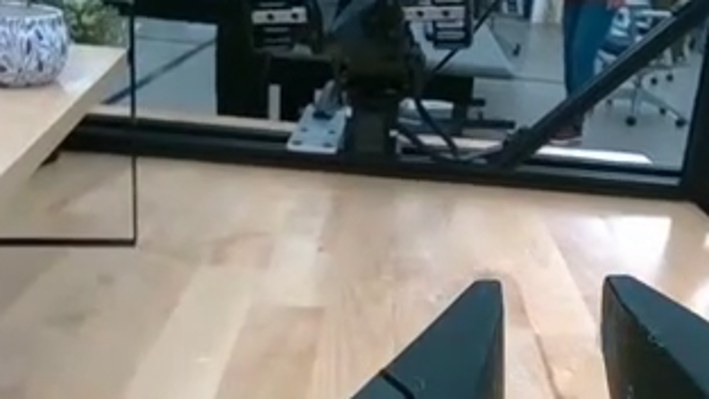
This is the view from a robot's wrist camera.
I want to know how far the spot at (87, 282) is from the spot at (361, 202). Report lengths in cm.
25.4 centimeters
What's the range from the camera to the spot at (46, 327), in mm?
Estimated at 469 millimeters.
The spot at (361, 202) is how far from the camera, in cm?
69.4 centimeters.
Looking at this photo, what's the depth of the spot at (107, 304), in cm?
The camera is 49.8 centimeters from the spot at (107, 304).
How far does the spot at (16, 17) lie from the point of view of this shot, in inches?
About 15.8 inches from the camera.
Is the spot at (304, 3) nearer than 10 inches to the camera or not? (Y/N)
N
